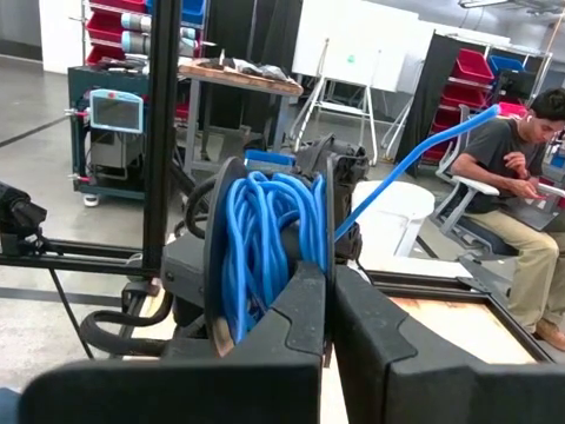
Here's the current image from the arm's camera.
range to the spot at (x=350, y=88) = 4980 mm
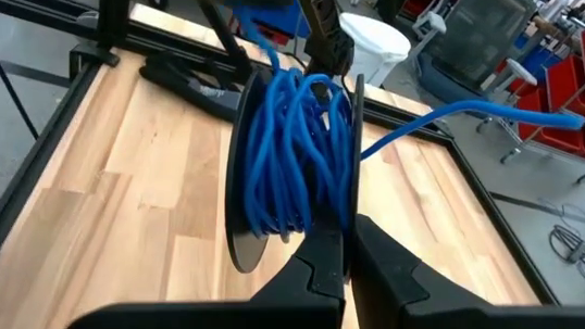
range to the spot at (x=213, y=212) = 433 mm
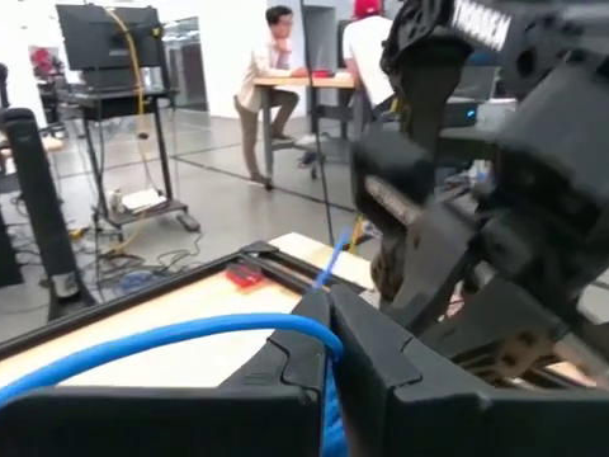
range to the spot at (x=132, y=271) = 2348 mm
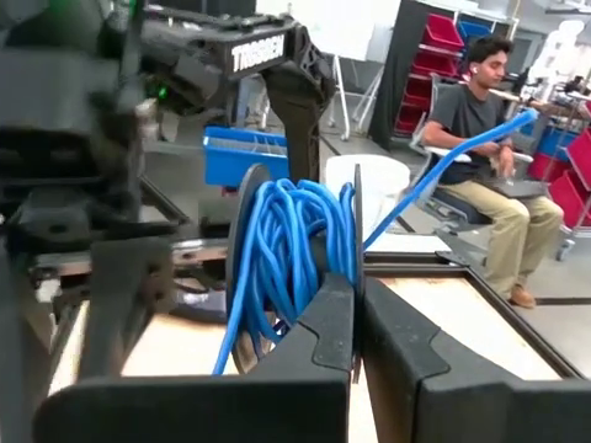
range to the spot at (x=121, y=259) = 174 mm
